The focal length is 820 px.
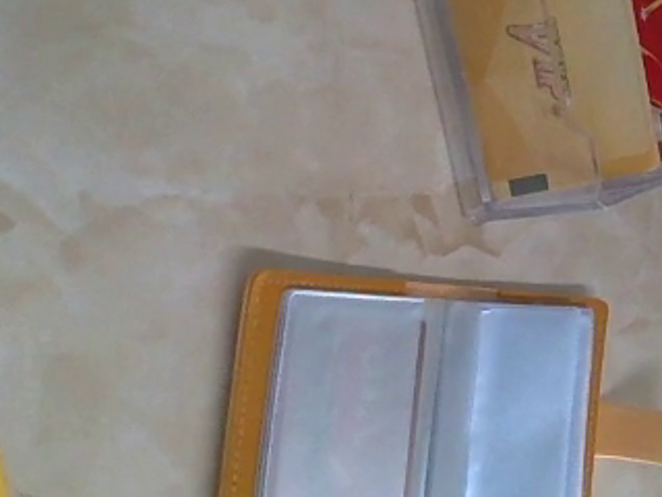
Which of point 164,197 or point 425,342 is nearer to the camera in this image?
point 164,197

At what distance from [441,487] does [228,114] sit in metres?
0.14

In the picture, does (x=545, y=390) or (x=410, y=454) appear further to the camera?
(x=545, y=390)

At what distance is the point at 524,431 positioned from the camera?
28.7 centimetres

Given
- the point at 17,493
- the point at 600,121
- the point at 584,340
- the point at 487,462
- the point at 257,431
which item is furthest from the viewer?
the point at 584,340

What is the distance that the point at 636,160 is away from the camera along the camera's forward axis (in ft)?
0.85

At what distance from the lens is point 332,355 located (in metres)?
0.24

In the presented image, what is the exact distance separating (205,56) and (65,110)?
0.04 m

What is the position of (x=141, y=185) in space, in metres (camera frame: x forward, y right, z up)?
(0.214, -0.048, 0.017)

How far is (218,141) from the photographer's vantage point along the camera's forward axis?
0.23m

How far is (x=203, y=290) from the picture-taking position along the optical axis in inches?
8.89

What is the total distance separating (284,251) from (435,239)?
5.9 cm

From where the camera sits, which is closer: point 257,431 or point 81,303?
point 81,303

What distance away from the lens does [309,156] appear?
0.796ft

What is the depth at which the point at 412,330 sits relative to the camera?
259 mm

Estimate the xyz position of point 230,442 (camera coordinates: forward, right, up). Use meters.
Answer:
(0.228, -0.026, -0.052)

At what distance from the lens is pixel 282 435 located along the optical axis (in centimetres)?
23.4

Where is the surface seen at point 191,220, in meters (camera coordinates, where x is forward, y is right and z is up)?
(0.222, -0.037, 0.008)

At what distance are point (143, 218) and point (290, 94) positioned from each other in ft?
0.19

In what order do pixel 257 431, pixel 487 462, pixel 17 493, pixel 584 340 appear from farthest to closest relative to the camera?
pixel 584 340 > pixel 487 462 > pixel 257 431 > pixel 17 493

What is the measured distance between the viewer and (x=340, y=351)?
0.799 feet

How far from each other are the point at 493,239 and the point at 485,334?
0.04m

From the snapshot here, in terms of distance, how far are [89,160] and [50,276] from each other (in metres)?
0.03
